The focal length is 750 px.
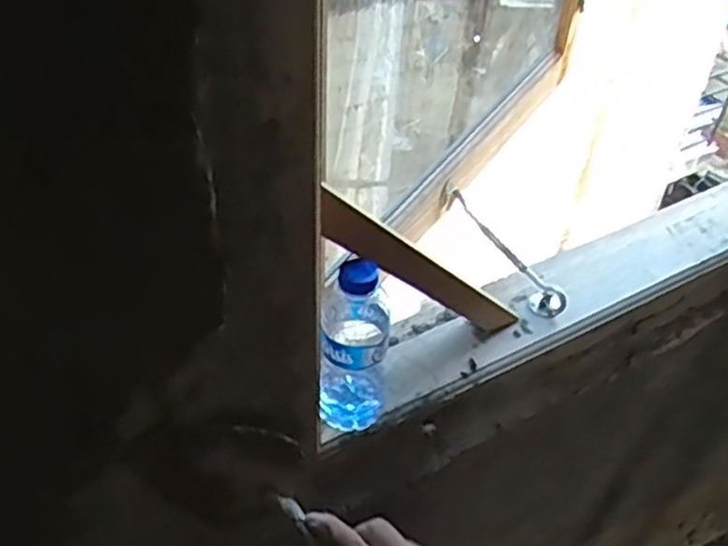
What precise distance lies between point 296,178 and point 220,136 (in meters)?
0.068

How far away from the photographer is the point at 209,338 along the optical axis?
455 mm

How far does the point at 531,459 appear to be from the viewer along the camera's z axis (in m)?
0.797

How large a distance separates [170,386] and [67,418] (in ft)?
0.226

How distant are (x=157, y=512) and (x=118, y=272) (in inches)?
9.07

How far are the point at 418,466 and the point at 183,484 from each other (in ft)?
0.848

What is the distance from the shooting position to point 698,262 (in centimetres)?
83.1

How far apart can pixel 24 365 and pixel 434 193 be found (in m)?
0.550

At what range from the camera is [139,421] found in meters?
0.458

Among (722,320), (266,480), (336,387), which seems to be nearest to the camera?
(266,480)

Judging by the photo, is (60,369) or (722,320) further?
(722,320)

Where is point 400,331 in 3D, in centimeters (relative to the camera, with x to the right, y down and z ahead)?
(3.6, 5.9, 75.7)

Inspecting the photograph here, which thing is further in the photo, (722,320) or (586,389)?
(722,320)

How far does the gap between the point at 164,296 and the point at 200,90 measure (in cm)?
11.9

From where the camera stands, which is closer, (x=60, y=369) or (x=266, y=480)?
(x=60, y=369)

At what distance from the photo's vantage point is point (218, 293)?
43.4 centimetres

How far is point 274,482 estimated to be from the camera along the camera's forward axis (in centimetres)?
57.2

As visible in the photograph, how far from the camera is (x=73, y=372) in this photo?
1.289ft

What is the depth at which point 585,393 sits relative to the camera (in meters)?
0.821

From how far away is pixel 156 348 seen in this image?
0.427 m

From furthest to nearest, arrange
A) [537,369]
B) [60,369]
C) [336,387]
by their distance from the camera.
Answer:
1. [537,369]
2. [336,387]
3. [60,369]

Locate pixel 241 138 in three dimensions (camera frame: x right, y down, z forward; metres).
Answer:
(-0.065, -0.071, 0.392)

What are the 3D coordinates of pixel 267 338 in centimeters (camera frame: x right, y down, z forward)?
(-6.5, 4.4, 50.6)
